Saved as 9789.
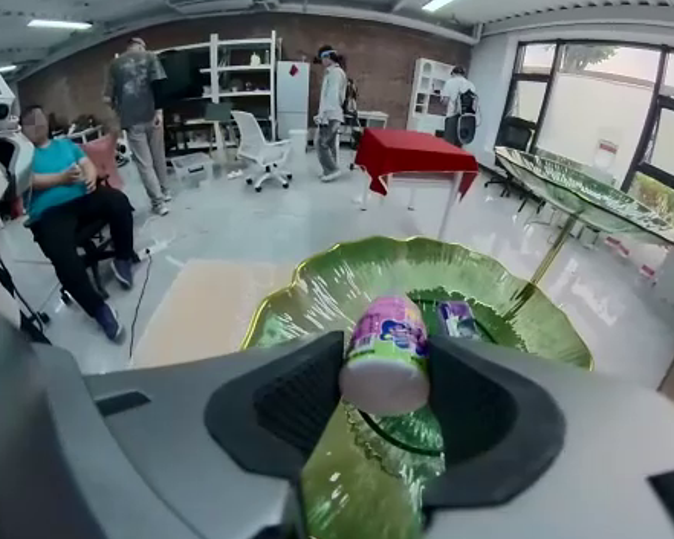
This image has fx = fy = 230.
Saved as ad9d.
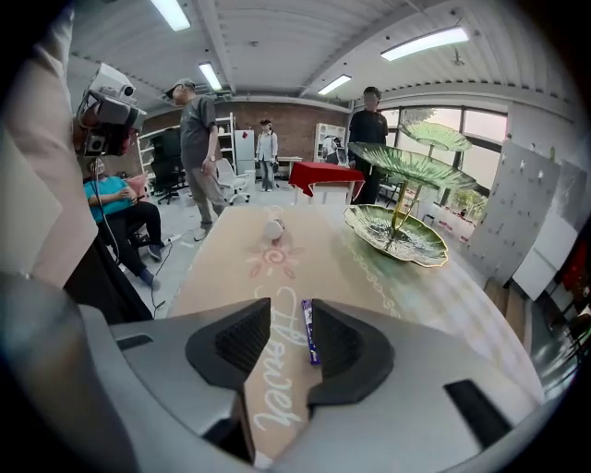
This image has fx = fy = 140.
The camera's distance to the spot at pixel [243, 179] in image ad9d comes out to 240.1 centimeters.
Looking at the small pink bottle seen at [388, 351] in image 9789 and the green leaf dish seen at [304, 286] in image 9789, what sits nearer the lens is the small pink bottle.
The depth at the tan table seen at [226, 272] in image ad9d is 21.1 centimeters.
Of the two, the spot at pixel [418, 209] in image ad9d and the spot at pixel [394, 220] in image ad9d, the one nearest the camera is the spot at pixel [394, 220] in image ad9d.
